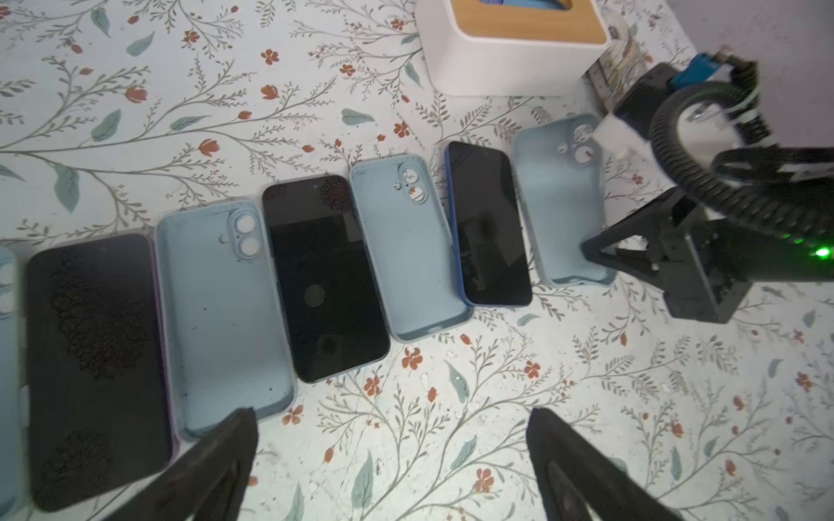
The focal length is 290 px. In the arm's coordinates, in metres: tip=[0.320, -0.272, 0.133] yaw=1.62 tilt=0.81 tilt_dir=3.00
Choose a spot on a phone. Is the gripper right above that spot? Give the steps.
Phone: at (340, 339)
Where the gripper would land: (362, 389)
Gap right in the image ~ -0.018 m
Gap up in the image ~ 0.033 m
Image right, in the arm's axes = (cos(yaw), sin(yaw)) = (cos(1.62), sin(1.62)) = (-0.049, 0.999)
Image up, in the arm's axes = (-sin(yaw), cos(yaw)) = (-0.999, -0.049)
Move = gap right * image right + gap up * image up = -0.018 * (-0.049, 0.999) + 0.033 * (-0.999, -0.049) = (-0.032, -0.020) m
Goal = tip + move = (0.320, -0.272) + (-0.032, -0.020) = (0.288, -0.292) m
Distance to move = sqrt((-0.032)**2 + (-0.020)**2) = 0.038 m
Lined up (within 0.02 m)? 0.038 >= 0.02, so no
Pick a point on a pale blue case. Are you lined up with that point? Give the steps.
Pale blue case: at (406, 232)
Where the gripper would land: (362, 389)
Gap right in the image ~ 0.033 m
Gap up in the image ~ 0.118 m
Image right, in the arm's axes = (cos(yaw), sin(yaw)) = (cos(1.62), sin(1.62)) = (-0.049, 0.999)
Image up, in the arm's axes = (-sin(yaw), cos(yaw)) = (-0.999, -0.049)
Move = gap right * image right + gap up * image up = 0.033 * (-0.049, 0.999) + 0.118 * (-0.999, -0.049) = (-0.119, 0.027) m
Goal = tip + move = (0.320, -0.272) + (-0.119, 0.027) = (0.201, -0.245) m
Distance to move = sqrt((-0.119)**2 + 0.027**2) = 0.122 m
Lined up (within 0.02 m)? 0.122 >= 0.02, so no
